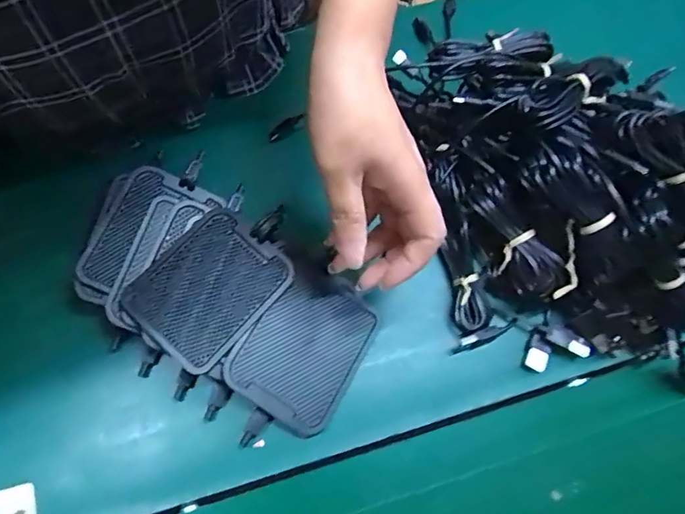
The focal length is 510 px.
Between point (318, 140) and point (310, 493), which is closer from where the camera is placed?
point (318, 140)

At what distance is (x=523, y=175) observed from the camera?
34.4 cm

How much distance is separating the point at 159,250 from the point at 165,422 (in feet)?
0.388

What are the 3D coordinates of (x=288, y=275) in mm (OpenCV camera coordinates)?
(-37, 13, 348)

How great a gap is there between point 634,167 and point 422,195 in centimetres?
15.3

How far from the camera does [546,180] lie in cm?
33.5

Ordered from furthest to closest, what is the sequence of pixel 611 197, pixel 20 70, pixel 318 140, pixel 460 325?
pixel 460 325 > pixel 611 197 > pixel 20 70 > pixel 318 140

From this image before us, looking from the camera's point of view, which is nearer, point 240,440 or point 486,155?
point 240,440

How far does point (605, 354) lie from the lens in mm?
368

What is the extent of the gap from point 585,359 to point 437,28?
30.4cm

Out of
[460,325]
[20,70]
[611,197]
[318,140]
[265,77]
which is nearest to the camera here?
[318,140]

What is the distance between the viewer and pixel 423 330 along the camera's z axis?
37.0 cm

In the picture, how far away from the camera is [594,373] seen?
14.87 inches

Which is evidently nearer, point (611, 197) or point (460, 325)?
point (611, 197)

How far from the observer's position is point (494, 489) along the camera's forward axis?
342 millimetres

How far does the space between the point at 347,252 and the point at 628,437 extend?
0.821 ft

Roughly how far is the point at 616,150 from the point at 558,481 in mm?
219

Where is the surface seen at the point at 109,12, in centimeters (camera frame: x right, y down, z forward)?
(-13.4, -14.0, 28.4)

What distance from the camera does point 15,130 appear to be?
34.0cm

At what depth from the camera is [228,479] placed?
33.1 centimetres

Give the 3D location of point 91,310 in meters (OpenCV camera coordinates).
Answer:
(-0.176, 0.037, 0.347)

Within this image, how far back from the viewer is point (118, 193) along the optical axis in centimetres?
36.7

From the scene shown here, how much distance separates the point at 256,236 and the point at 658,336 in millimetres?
282
